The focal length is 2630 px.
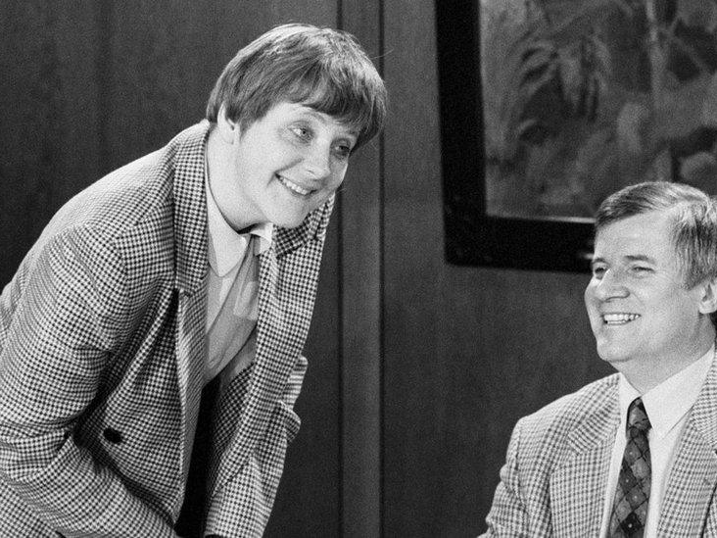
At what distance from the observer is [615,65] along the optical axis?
6274mm

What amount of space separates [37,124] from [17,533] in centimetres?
405

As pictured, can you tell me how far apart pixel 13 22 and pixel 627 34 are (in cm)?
274

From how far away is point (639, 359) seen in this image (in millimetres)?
4732

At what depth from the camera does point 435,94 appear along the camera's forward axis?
704 centimetres

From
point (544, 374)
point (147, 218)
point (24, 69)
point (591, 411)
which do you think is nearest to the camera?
point (147, 218)

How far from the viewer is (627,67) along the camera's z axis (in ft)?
20.5

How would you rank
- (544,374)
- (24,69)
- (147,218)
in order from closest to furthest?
(147,218), (544,374), (24,69)

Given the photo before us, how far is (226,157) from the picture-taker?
443 cm

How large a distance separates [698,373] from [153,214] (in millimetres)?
1153

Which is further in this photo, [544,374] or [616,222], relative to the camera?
[544,374]

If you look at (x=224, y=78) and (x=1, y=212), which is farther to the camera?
(x=1, y=212)

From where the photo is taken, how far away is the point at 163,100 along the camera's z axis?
7.99 meters

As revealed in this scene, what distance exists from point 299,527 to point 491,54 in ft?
6.26

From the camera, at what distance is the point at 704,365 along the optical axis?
4.78 m

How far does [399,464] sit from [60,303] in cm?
360

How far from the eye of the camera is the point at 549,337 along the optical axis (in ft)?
22.5

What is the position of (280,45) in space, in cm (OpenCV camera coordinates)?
(-13, -37, 431)

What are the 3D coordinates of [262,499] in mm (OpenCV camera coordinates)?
(-175, 418, 4780)

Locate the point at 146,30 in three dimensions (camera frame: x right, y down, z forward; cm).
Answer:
(-64, -72, 799)

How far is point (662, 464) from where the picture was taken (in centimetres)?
470

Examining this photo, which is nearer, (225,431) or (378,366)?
(225,431)

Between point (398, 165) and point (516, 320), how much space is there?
0.60 metres
